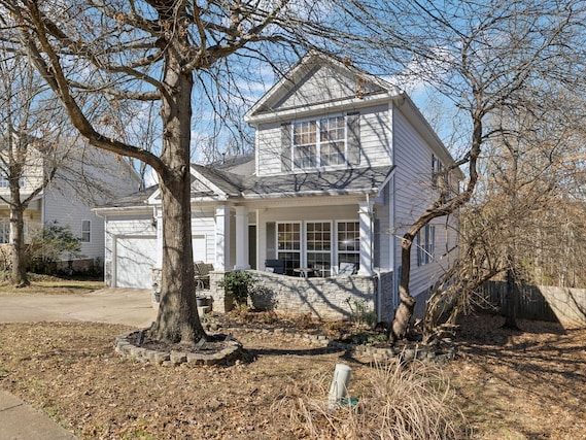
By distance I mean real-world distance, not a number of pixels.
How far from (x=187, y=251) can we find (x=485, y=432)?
4.86 metres

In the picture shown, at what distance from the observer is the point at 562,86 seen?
6.02m

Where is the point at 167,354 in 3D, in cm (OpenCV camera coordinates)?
(-185, 198, 582)

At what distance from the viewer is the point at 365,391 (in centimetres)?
506

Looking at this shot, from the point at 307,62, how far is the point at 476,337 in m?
8.59

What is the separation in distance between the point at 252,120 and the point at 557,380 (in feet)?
34.6

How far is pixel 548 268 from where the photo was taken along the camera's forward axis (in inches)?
571

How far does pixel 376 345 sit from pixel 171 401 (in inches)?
181

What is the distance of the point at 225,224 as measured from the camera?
1149 cm

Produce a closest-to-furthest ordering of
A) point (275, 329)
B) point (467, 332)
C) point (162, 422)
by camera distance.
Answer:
1. point (162, 422)
2. point (275, 329)
3. point (467, 332)

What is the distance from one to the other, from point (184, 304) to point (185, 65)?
391 cm

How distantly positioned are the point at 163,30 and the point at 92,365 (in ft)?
17.2

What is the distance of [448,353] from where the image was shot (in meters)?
7.68

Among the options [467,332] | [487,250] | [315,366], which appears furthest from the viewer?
[467,332]

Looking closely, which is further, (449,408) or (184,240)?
(184,240)

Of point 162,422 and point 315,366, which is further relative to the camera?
point 315,366

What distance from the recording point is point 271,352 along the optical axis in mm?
7096

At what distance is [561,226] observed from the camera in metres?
10.4

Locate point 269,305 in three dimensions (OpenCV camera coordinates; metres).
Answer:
(-0.65, 2.34, 10.85)

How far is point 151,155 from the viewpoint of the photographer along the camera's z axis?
6.16 meters

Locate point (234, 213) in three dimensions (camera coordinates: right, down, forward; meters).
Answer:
(-2.09, -0.22, 14.10)

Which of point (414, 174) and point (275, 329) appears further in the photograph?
point (414, 174)

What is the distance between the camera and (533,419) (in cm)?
512
